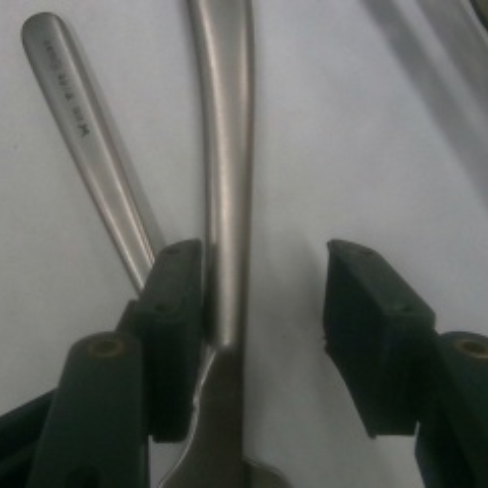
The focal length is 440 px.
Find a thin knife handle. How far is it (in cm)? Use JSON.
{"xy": [47, 39], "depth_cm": 12.2}
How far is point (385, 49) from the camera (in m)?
0.122
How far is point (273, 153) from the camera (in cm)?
12.1
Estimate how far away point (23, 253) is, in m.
0.120
